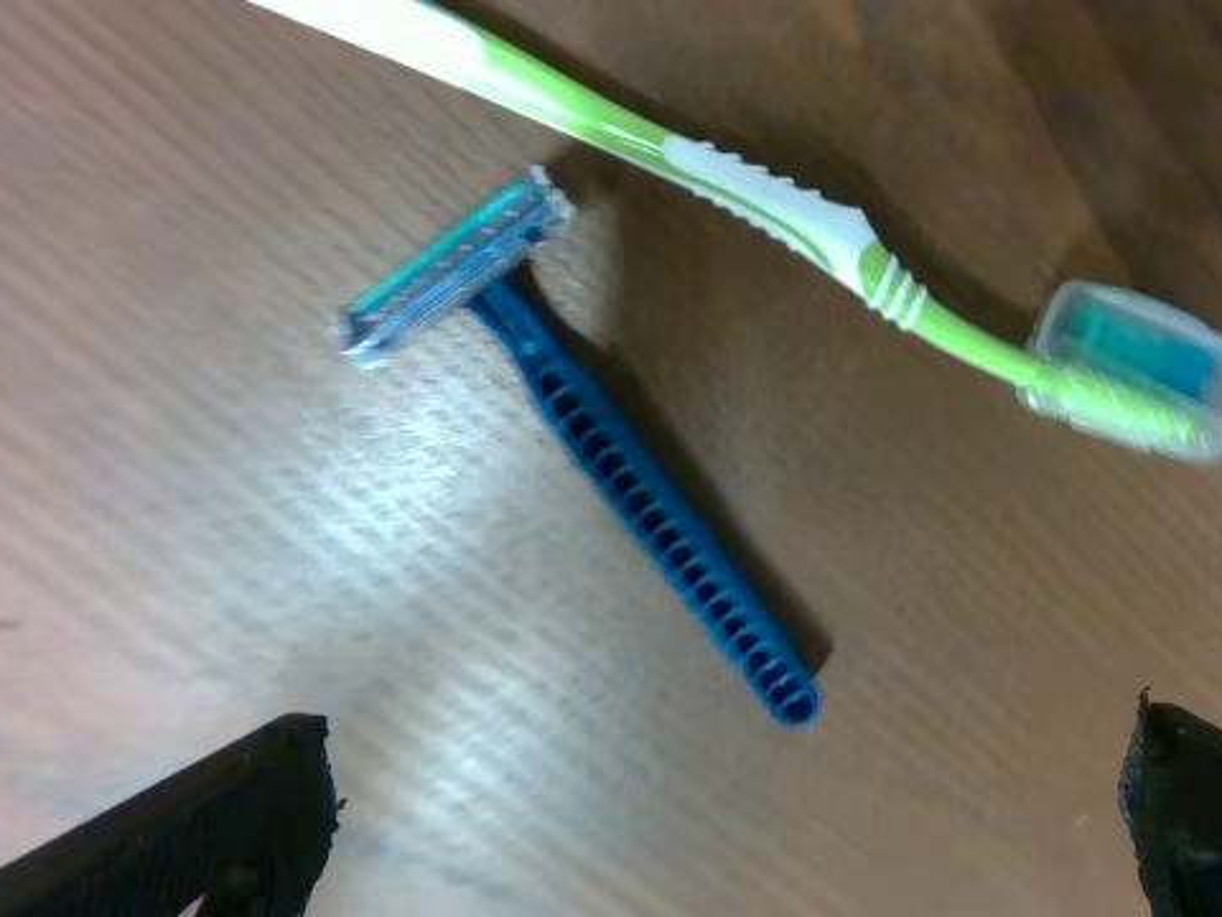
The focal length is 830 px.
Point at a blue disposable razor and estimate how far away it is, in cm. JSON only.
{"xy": [454, 278], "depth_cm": 13.4}
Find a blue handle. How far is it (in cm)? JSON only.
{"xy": [663, 520], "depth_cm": 15.7}
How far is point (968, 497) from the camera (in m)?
0.163
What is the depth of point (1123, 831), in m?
0.082
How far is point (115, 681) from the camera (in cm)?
17.3
